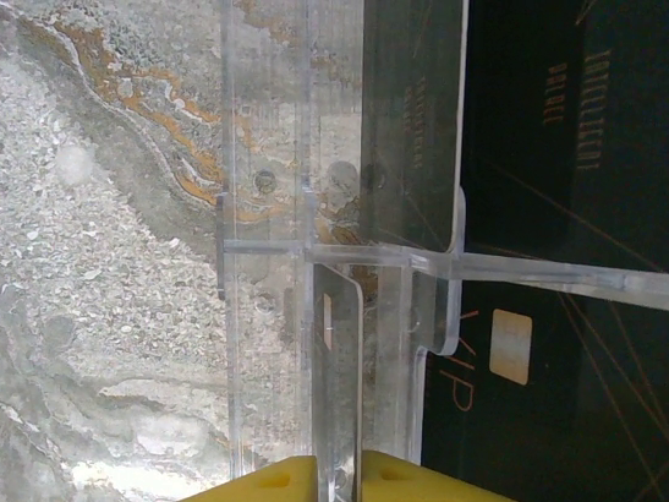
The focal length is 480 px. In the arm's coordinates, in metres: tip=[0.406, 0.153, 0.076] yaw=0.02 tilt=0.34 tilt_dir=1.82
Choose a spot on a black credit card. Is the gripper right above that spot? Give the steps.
Black credit card: at (558, 404)
Going straight down, the gripper lands at: (349, 384)
Error right in the picture ≈ 0.035 m
Error up in the picture ≈ 0.020 m, after correcting for the viewing angle (in raw pixels, the point is below the landing spot)
Picture right, in the arm's axes = (cos(yaw), sin(yaw)) = (cos(0.02), sin(0.02)) = (1.000, 0.020)
Picture up, in the arm's axes = (-sin(yaw), cos(yaw)) = (-0.020, 1.000)
Move = error right × picture right + error up × picture up = 0.035 × (1.000, 0.020) + 0.020 × (-0.020, 1.000) = (0.035, 0.021) m
Goal = tip + move = (0.406, 0.153) + (0.035, 0.021) = (0.441, 0.174) m
Length of the move = √(0.035² + 0.021²) = 0.041 m
Lined up (within 0.02 m)? 0.041 ≥ 0.02, so no
